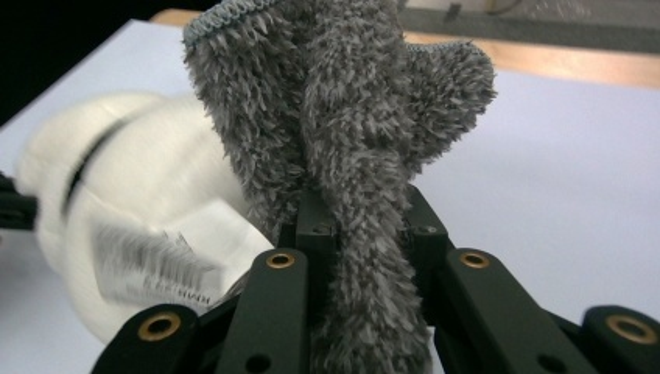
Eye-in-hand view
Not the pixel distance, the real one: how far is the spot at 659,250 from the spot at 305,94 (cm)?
23.7 cm
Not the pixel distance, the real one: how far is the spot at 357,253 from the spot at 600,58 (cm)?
36.1 cm
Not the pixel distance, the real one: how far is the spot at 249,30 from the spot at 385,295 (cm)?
7.4 cm
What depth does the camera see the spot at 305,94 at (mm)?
92 mm
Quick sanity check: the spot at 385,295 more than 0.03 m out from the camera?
yep
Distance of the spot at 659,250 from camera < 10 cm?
nope
